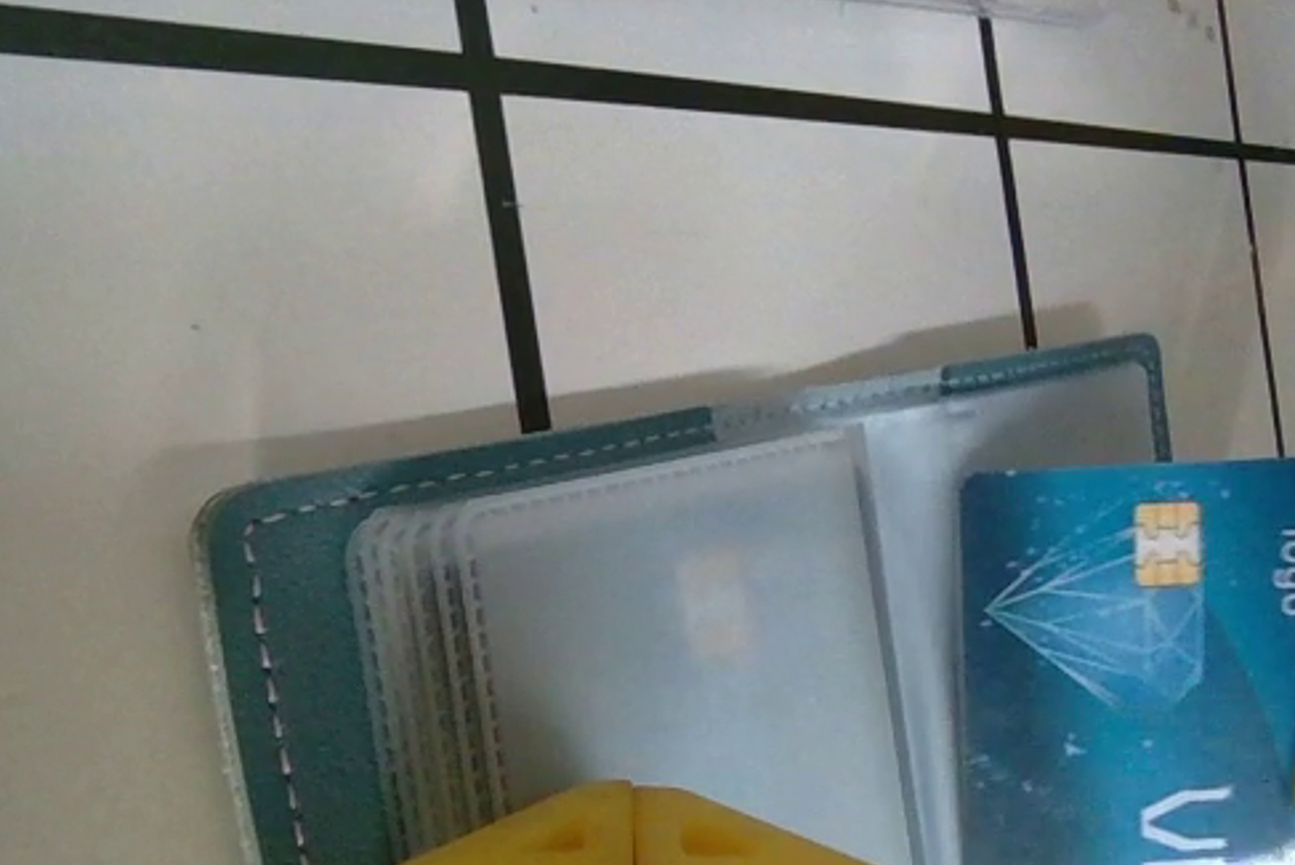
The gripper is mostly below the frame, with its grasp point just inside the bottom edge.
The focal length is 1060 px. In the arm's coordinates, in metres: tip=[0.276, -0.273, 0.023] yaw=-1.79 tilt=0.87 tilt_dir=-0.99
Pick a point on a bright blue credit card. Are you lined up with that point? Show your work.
Bright blue credit card: pixel (1163, 613)
Spot straight below the gripper: (525, 814)
Gap right in the picture ≈ 0.081 m
Gap up in the picture ≈ 0.019 m
Picture right, in the arm's axes = (cos(yaw), sin(yaw)) = (cos(-1.79), sin(-1.79)) = (-0.217, -0.976)
Picture up, in the arm's axes = (-sin(yaw), cos(yaw)) = (0.976, -0.217)
Move = gap right × picture right + gap up × picture up = 0.081 × (-0.217, -0.976) + 0.019 × (0.976, -0.217) = (0.001, -0.083) m
Target = tip + move = (0.276, -0.273) + (0.001, -0.083) = (0.277, -0.356) m
Length of the move = √(0.001² + (-0.083)²) = 0.083 m
Lined up (within 0.02 m)? 0.083 ≥ 0.02, so no
